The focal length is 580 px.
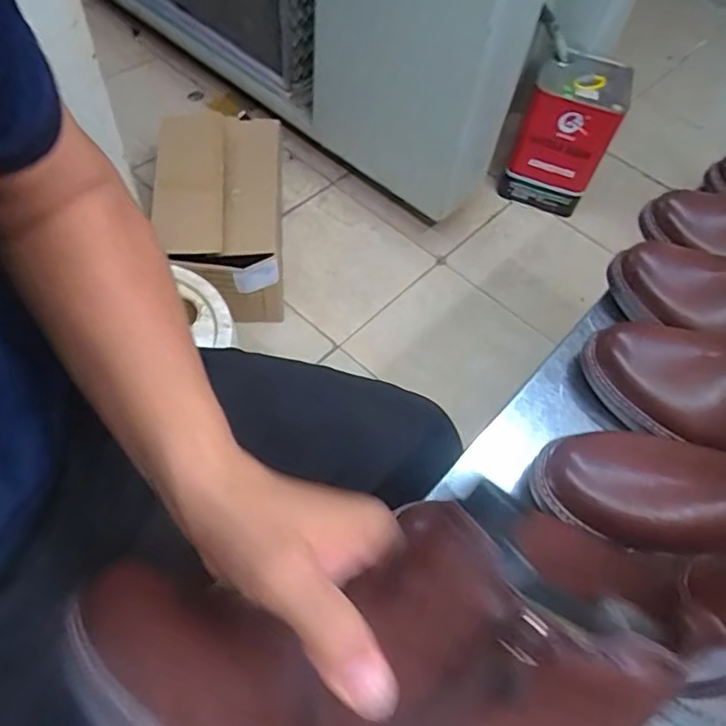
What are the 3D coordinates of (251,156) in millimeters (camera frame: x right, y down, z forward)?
(-258, -480, 1346)

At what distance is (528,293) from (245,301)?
74.1 cm

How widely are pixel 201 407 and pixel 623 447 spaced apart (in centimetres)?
28.6

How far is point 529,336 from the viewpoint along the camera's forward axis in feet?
4.690

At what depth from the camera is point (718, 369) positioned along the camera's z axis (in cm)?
43.6

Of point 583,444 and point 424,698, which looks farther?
point 583,444

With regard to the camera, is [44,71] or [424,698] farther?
[44,71]

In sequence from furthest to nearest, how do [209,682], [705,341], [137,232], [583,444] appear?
1. [705,341]
2. [583,444]
3. [137,232]
4. [209,682]

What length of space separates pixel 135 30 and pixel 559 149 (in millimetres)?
1393

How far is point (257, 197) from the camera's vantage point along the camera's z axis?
1.346 m

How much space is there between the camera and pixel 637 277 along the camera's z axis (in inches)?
19.83

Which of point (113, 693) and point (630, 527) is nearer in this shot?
point (113, 693)

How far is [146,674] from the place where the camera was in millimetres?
251

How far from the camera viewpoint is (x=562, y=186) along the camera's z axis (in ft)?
5.338

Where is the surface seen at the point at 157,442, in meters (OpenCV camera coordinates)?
(-0.103, 0.040, 0.292)

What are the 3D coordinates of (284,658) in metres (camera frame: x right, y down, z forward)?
(-0.032, 0.123, 0.241)

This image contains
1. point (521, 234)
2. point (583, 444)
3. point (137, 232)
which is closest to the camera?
point (137, 232)

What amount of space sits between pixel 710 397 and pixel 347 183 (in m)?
1.365

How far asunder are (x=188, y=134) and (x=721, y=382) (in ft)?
4.224

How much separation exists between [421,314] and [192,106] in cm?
99.5

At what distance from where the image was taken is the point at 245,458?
294 mm

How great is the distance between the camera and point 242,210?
135.0 centimetres

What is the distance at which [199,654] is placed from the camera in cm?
24.8
